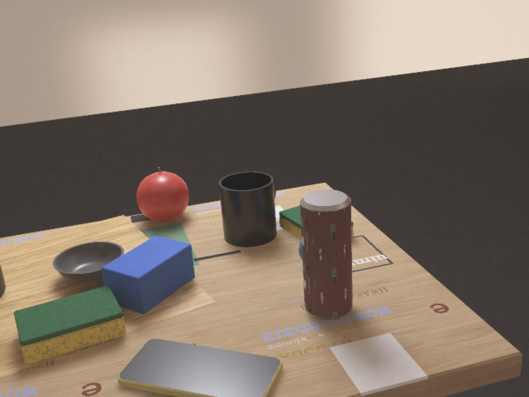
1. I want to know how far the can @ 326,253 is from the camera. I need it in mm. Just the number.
658
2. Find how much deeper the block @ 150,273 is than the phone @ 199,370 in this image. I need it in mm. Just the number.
111
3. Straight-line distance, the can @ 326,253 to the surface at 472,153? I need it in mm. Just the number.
3248
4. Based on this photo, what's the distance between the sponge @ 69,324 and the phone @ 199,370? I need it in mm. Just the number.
153
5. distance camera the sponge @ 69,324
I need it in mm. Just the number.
663
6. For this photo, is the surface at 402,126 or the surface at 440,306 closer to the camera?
surface at 440,306
